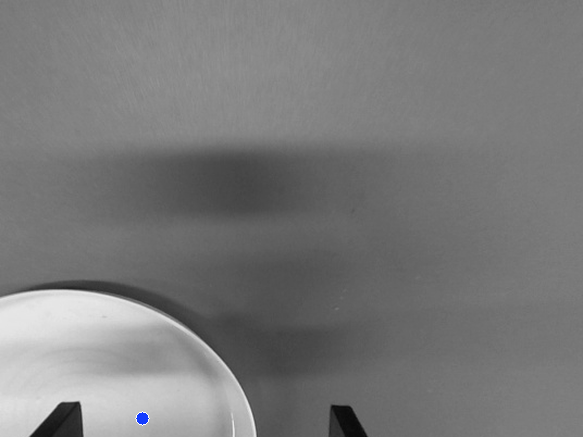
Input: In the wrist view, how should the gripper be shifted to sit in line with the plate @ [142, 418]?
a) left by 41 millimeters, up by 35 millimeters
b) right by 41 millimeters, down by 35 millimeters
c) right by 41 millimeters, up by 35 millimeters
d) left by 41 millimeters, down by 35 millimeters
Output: d
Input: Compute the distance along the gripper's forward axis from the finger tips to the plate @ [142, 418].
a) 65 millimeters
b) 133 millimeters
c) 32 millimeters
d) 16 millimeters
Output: a
